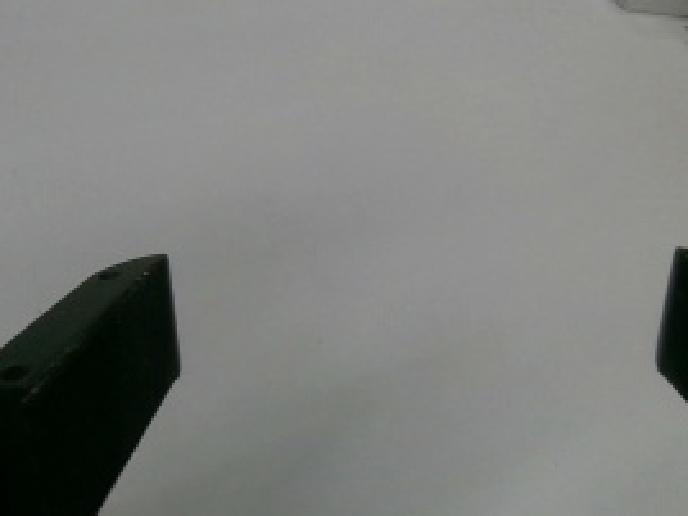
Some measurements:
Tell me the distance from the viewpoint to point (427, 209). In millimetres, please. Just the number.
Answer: 205
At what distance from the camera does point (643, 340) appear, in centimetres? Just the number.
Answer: 17.9
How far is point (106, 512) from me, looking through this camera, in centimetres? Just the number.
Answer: 12.9
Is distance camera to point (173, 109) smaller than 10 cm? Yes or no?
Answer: no
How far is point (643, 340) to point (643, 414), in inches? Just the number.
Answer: 1.1
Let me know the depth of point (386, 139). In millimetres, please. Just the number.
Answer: 227
